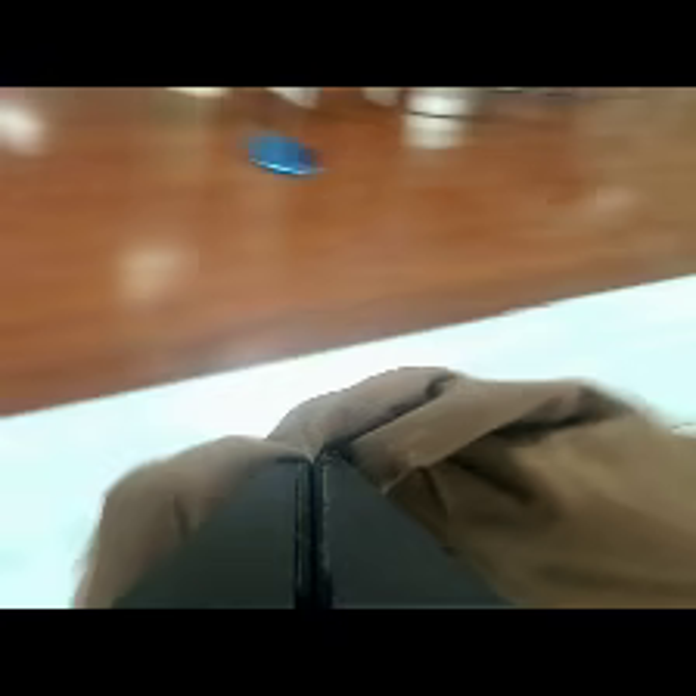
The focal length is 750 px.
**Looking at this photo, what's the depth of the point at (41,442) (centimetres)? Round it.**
About 76 cm

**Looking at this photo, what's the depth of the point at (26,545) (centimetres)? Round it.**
About 70 cm

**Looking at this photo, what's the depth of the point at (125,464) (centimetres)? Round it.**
About 77 cm

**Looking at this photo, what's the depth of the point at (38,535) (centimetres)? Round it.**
About 71 cm

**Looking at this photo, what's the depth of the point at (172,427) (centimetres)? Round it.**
About 81 cm

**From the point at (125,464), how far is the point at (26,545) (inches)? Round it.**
About 5 in

